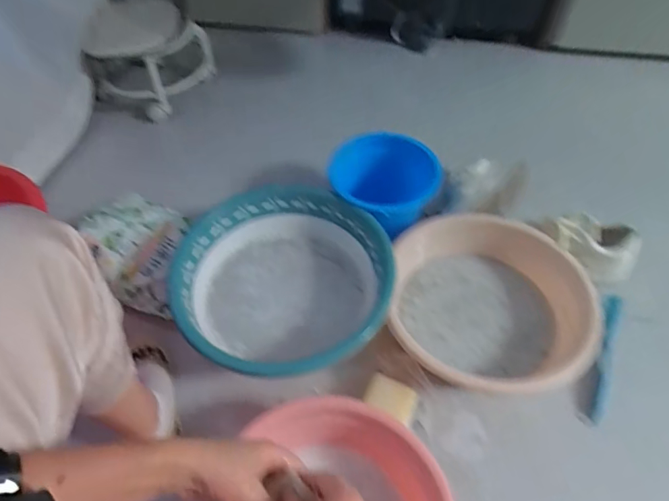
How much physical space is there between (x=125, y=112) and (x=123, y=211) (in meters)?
0.443

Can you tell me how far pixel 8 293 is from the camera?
378mm

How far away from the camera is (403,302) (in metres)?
0.849

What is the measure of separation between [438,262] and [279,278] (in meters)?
0.293

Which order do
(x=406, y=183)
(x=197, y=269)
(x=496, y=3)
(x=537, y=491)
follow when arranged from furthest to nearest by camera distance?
(x=496, y=3) > (x=406, y=183) > (x=197, y=269) > (x=537, y=491)

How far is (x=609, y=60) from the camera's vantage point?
1313 mm

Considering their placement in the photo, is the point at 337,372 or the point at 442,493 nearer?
the point at 442,493

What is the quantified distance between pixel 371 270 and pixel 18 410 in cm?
56.9

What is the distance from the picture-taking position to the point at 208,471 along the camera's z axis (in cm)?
37.7

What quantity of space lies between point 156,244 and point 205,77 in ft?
1.713

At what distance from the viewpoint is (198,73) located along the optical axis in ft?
3.895

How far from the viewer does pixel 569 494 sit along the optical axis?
0.693 m

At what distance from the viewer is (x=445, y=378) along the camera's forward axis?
71.2 centimetres

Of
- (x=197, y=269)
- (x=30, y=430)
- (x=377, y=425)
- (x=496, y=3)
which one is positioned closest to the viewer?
(x=30, y=430)

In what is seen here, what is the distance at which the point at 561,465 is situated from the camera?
71.0 centimetres

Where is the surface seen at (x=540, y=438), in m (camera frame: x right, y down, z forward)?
(0.308, 0.283, 0.730)

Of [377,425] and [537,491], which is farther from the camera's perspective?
[537,491]

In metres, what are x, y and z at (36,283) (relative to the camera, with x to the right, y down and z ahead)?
(-0.262, 0.029, 0.393)

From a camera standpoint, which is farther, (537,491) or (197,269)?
(197,269)

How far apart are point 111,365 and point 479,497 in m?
0.544

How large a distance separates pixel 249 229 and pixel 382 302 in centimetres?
30.4

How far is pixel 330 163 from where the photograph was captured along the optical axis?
3.153 ft

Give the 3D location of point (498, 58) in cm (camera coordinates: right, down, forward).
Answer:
(46.2, -54.5, 137.3)
